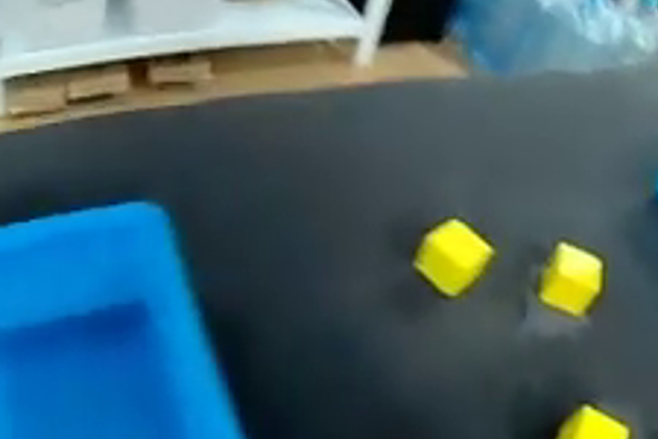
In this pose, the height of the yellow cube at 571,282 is 0.030 metres.
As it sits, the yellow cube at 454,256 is 0.030 metres tall.
